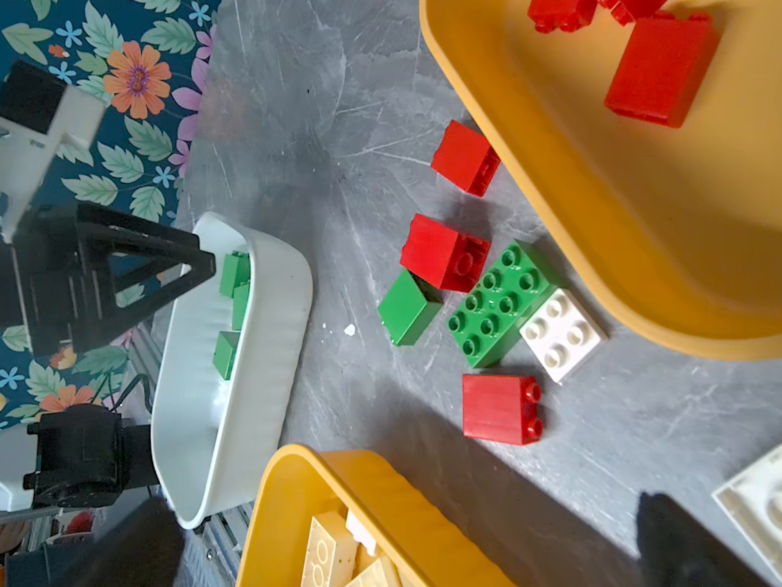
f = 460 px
- Which half of a non-mirrored copy of this photo contains the green brick at pixel [517, 286], left or right?
= right
- Does the green brick at pixel [517, 286] lie within pixel columns width / 2 to width?
= yes
